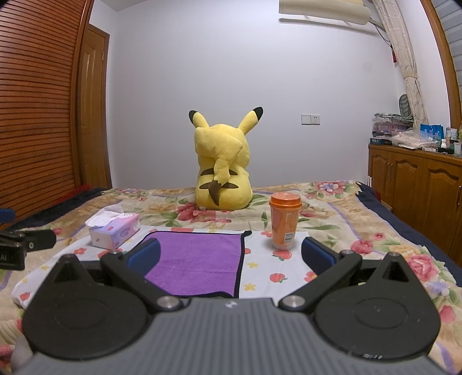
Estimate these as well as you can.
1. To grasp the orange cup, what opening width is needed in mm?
approximately 66 millimeters
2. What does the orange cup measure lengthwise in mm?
approximately 147 millimeters
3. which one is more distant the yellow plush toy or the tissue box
the yellow plush toy
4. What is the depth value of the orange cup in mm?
approximately 494 millimeters
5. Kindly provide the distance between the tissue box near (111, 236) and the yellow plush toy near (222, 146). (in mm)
approximately 514 millimeters
